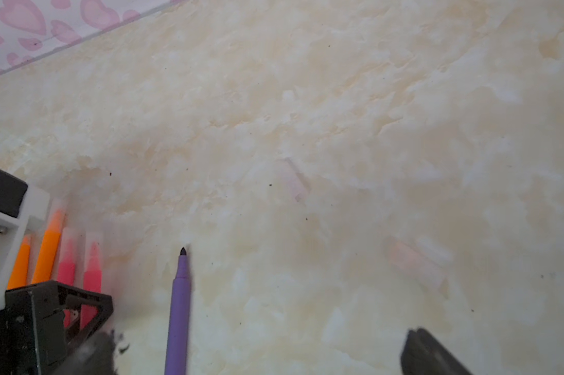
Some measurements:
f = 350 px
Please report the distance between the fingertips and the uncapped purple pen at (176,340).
8.3 inches
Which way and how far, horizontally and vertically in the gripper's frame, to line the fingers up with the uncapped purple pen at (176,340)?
2.4 inches left, then 6.3 inches down
